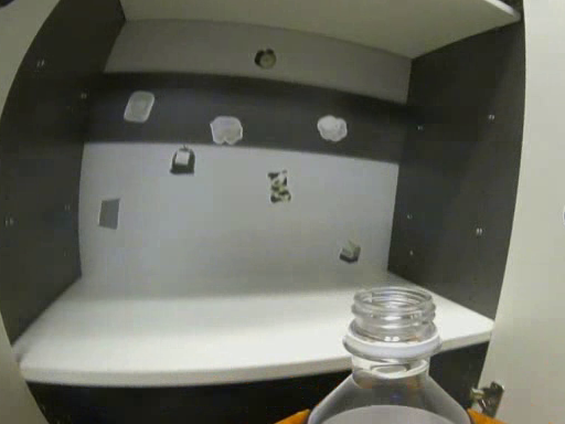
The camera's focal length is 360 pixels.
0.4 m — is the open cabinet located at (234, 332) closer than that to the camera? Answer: Yes
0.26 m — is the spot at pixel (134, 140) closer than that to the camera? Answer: No
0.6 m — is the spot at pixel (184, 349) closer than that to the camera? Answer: Yes
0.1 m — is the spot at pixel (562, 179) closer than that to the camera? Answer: No
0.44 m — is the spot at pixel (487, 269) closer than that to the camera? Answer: Yes
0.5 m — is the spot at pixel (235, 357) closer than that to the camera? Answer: Yes
